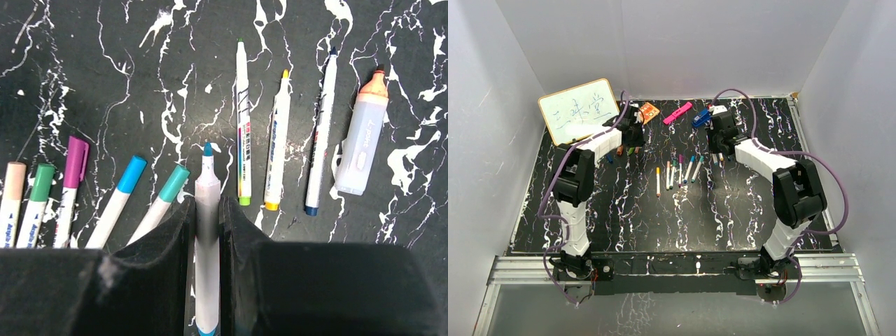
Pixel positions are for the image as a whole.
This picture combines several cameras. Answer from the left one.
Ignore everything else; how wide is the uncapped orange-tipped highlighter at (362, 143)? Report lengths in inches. The uncapped orange-tipped highlighter at (362, 143): about 0.9 in.
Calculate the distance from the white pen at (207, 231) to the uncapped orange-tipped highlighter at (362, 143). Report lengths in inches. About 5.7 in apart.
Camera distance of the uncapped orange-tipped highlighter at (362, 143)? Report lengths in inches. Roughly 8.4 in.
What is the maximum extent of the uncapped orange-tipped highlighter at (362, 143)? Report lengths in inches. Roughly 3.9 in at its longest.
